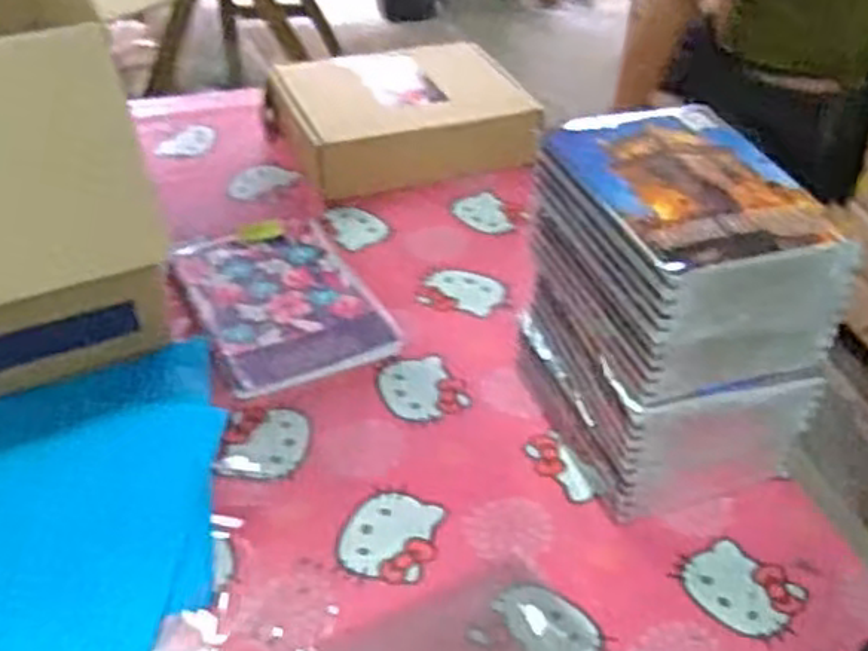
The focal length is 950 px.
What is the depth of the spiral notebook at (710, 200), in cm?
68.0
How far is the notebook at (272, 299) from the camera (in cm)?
90.5
